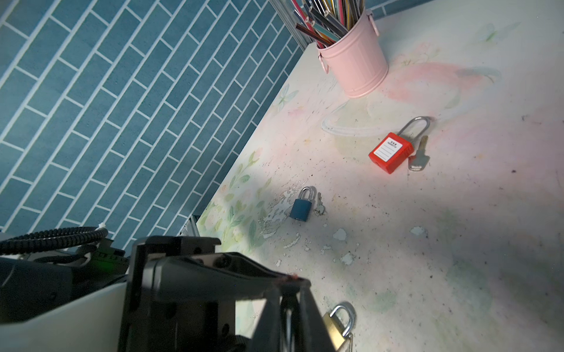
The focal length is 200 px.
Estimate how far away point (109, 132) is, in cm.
53.6
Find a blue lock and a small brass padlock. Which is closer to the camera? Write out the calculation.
Blue lock: at (302, 204), depth ≈ 36.4 cm
Small brass padlock: at (339, 333), depth ≈ 23.7 cm
Comparison: 23.7 < 36.4
Answer: small brass padlock
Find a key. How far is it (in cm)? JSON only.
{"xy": [418, 160], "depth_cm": 27.2}
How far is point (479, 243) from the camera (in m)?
0.197
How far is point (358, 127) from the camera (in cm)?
37.2
